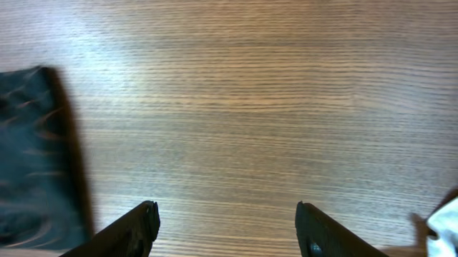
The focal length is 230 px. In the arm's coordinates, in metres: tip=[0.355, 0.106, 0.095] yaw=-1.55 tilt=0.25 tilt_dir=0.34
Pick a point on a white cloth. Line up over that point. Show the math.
White cloth: at (442, 220)
Going straight down, the gripper lands at: (237, 144)
Gap right in the image: about 0.172 m
Gap up in the image: about -0.060 m
Image right, in the arm's axes = (cos(yaw), sin(yaw)) = (cos(-1.55), sin(-1.55)) = (0.021, -1.000)
Image up, in the arm's axes = (-sin(yaw), cos(yaw)) = (1.000, 0.021)
Move = gap right * image right + gap up * image up = 0.172 * (0.021, -1.000) + (-0.060) * (1.000, 0.021) = (-0.056, -0.173) m
New position = tip + move = (0.355, 0.106) + (-0.056, -0.173) = (0.299, -0.067) m
Distance to move = sqrt((-0.056)^2 + (-0.173)^2) = 0.182 m
Already lined up (within 0.02 m)? 0.182 >= 0.02, so no
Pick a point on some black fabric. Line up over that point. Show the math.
Black fabric: at (41, 220)
Going straight down, the gripper lands at: (237, 144)
Gap right in the image: about -0.201 m
Gap up in the image: about -0.089 m
Image right, in the arm's axes = (cos(yaw), sin(yaw)) = (cos(-1.55), sin(-1.55)) = (0.021, -1.000)
Image up, in the arm's axes = (-sin(yaw), cos(yaw)) = (1.000, 0.021)
Move = gap right * image right + gap up * image up = -0.201 * (0.021, -1.000) + (-0.089) * (1.000, 0.021) = (-0.093, 0.199) m
New position = tip + move = (0.355, 0.106) + (-0.093, 0.199) = (0.262, 0.305) m
Distance to move = sqrt((-0.093)^2 + 0.199^2) = 0.220 m
Already lined up (within 0.02 m)? 0.220 >= 0.02, so no
